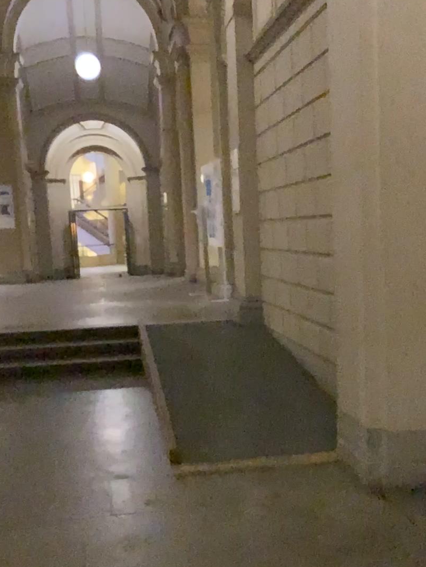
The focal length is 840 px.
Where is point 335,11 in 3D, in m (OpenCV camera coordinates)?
(0.60, -1.33, 4.23)

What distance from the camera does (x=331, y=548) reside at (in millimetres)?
3532

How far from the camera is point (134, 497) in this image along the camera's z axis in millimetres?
4308

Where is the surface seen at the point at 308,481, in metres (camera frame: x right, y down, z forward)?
(0.51, 1.06, 4.47)

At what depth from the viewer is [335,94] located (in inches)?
168

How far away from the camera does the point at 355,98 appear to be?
4202 millimetres

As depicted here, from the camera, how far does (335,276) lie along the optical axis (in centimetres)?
447

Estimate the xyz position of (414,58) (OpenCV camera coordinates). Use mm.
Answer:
(974, -1082, 4138)

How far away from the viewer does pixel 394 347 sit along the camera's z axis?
4270 millimetres

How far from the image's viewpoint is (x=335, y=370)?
4.63m

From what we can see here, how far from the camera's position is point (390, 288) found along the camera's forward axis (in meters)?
4.26

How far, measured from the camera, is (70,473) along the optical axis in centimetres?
475
